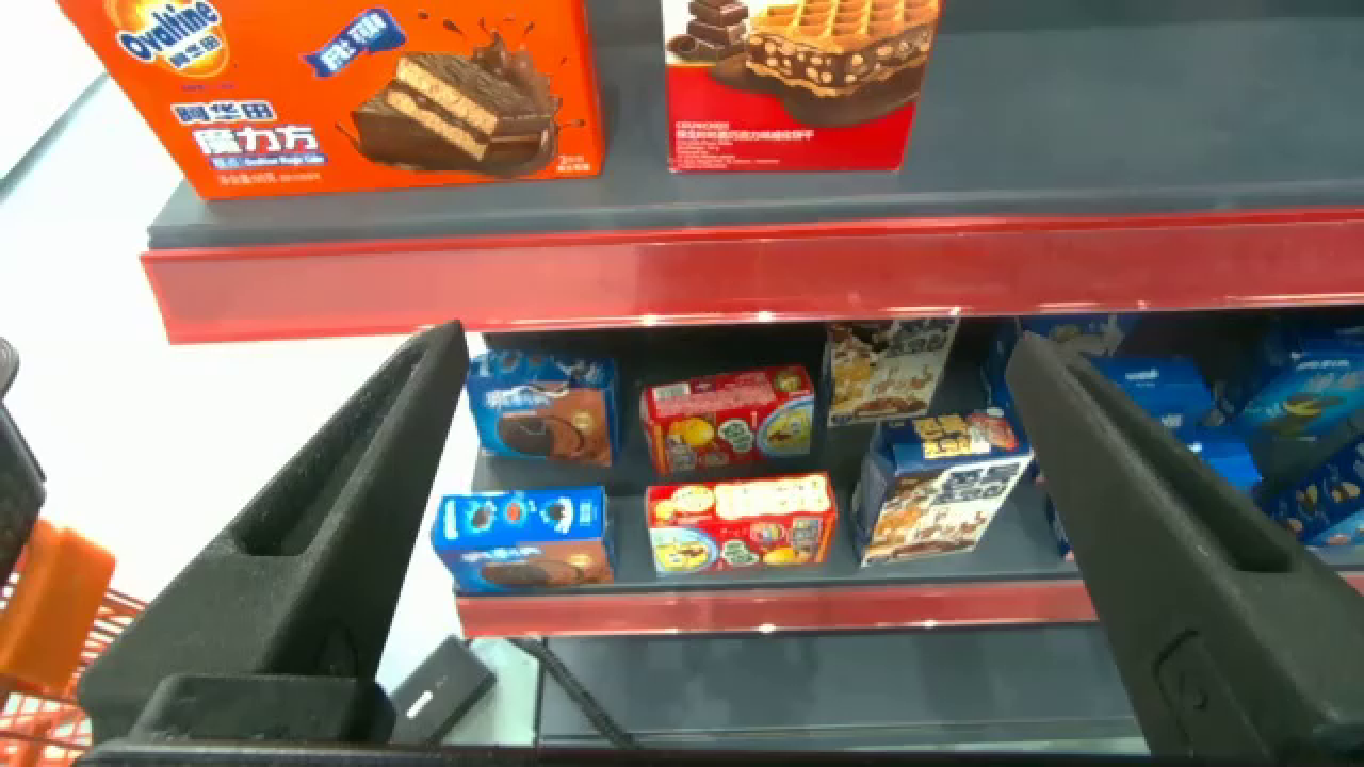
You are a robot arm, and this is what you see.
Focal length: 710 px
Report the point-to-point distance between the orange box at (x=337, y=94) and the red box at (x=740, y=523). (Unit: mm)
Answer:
about 398 millimeters
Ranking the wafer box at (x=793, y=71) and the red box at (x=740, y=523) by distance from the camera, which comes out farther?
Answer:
the red box
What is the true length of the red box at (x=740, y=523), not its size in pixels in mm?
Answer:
about 146 millimeters
